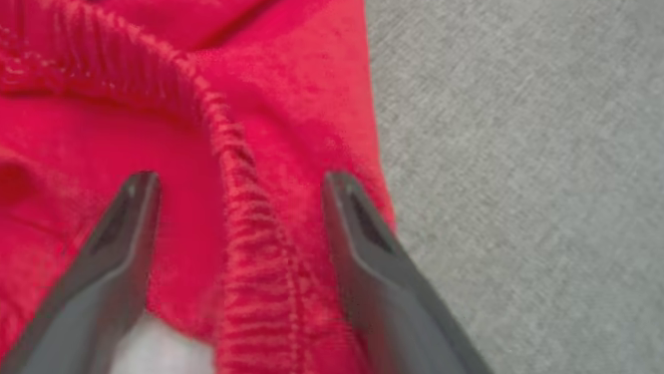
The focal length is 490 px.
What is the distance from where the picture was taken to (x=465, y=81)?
132 millimetres

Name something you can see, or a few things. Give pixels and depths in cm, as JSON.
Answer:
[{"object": "garment", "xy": [18, 7], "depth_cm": 9.2}]

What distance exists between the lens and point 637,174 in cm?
13.9

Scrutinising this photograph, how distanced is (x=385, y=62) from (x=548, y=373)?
8.0cm

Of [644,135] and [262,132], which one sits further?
[644,135]

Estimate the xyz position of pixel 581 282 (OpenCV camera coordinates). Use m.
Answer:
(0.057, 0.022, 0.124)

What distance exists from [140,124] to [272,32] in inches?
1.56

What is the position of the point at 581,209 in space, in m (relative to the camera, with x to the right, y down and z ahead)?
(0.060, 0.005, 0.130)

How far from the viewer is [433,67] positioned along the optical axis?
0.428 ft

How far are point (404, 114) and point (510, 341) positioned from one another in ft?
0.183

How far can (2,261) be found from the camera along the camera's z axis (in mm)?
94

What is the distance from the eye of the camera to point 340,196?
0.098 meters

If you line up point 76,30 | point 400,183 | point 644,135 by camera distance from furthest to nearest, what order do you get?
1. point 644,135
2. point 400,183
3. point 76,30

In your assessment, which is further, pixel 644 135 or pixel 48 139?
pixel 644 135

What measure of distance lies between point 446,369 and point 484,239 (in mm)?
54

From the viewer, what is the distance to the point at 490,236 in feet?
0.394

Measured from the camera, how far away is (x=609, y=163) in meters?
0.137

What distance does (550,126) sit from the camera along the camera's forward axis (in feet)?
0.445
